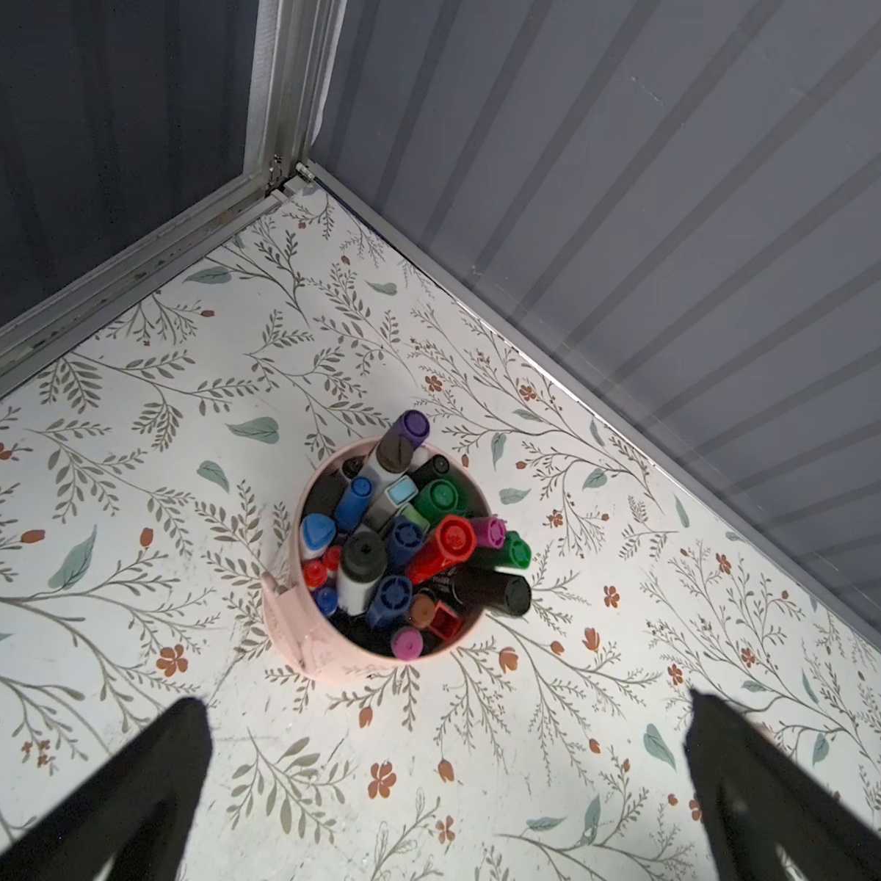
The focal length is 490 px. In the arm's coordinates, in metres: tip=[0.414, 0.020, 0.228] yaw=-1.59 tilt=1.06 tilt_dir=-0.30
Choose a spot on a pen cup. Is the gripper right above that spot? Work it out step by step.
Pen cup: at (300, 625)
Spot straight below the gripper: (269, 738)
Gap right in the picture ≈ -0.008 m (as if seen from straight overhead; perspective puts the point's pixel right of the landing spot)
Gap up in the picture ≈ 0.036 m
Picture right, in the arm's axes = (cos(yaw), sin(yaw)) = (cos(-1.59), sin(-1.59)) = (-0.019, -1.000)
Picture up, in the arm's axes = (-sin(yaw), cos(yaw)) = (1.000, -0.019)
Move = gap right × picture right + gap up × picture up = -0.008 × (-0.019, -1.000) + 0.036 × (1.000, -0.019) = (0.036, 0.007) m
New position = tip + move = (0.414, 0.020) + (0.036, 0.007) = (0.450, 0.027) m
Distance to move = √(0.036² + 0.007²) = 0.037 m
Lined up (within 0.02 m)? 0.037 ≥ 0.02, so no
